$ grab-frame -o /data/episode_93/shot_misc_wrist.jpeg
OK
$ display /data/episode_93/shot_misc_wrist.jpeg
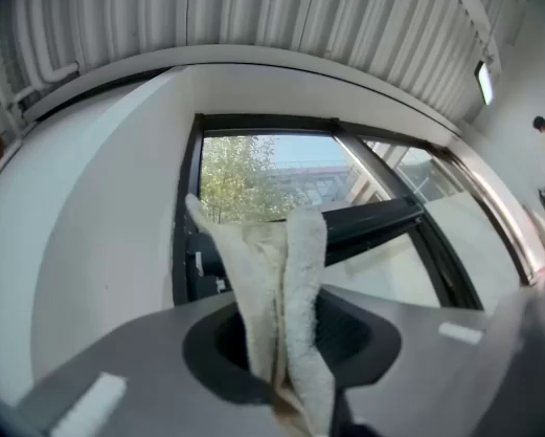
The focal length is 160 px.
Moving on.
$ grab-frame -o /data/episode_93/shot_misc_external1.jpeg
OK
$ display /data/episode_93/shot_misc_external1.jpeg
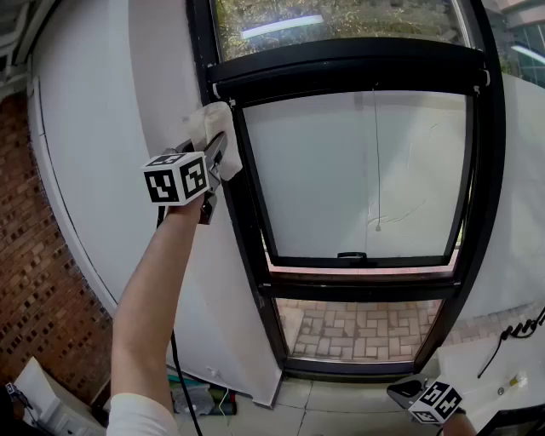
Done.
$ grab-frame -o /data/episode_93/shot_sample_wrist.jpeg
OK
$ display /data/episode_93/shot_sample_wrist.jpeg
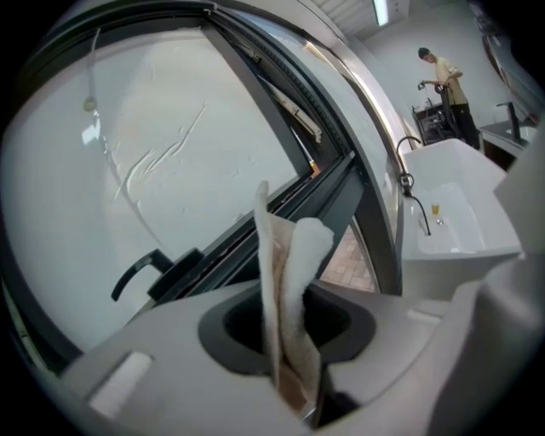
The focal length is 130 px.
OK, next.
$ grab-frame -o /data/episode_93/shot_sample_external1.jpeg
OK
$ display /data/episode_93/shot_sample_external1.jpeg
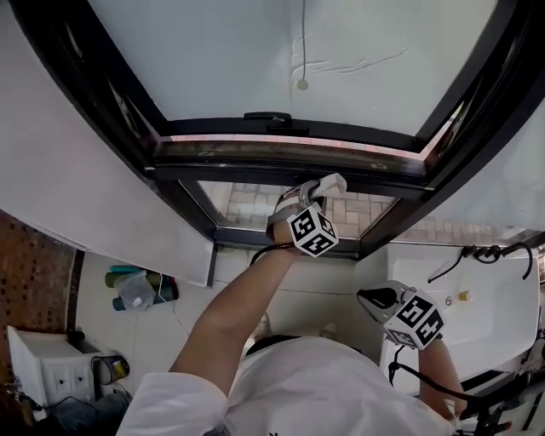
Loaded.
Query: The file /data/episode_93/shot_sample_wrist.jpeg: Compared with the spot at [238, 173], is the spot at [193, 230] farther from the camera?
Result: no
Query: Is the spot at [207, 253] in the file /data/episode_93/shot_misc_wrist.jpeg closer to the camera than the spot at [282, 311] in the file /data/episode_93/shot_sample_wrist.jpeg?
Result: no
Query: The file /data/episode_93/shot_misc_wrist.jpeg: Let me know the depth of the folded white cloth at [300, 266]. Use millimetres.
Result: 97 mm
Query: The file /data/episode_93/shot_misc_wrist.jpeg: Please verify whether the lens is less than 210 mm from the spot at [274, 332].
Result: yes
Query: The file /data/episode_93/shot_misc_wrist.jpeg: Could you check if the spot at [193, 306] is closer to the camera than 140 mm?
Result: yes
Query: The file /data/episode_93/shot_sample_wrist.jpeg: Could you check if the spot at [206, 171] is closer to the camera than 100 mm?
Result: no
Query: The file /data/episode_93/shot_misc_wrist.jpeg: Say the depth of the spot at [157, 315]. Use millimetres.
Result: 58 mm
